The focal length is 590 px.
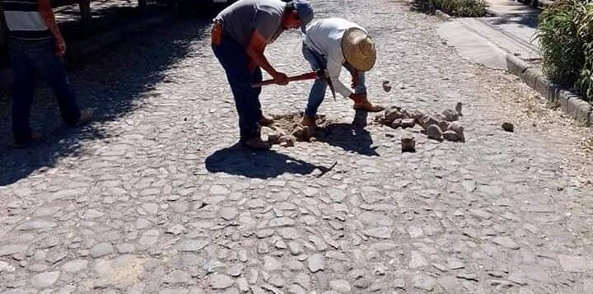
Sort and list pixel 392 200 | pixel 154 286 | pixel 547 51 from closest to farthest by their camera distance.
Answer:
pixel 154 286 → pixel 392 200 → pixel 547 51

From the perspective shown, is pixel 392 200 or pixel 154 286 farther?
pixel 392 200

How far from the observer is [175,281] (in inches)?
137

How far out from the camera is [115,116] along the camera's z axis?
265 inches

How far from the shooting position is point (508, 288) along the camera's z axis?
11.4 ft

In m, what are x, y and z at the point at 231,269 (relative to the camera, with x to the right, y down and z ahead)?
(-0.40, 0.75, 3.60)

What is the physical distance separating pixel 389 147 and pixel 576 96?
9.02 feet

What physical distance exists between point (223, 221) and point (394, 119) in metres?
2.71

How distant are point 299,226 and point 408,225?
779 millimetres

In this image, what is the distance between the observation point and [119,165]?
17.2ft

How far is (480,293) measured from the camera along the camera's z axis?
341cm

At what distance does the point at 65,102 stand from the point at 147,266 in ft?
10.2

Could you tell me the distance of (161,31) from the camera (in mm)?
12891

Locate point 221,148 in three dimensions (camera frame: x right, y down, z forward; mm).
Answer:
(-716, 16, 5602)

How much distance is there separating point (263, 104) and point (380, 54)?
12.1ft

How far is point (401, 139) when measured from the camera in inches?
221

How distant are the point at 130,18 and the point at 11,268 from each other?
10556mm

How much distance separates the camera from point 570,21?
7.45 meters

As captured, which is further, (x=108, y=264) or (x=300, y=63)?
(x=300, y=63)

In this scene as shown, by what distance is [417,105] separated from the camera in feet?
23.1

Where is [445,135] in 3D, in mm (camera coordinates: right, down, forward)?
(1476, -114, 5820)

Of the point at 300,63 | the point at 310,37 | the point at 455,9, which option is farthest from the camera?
the point at 455,9

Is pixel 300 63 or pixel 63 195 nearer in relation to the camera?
pixel 63 195
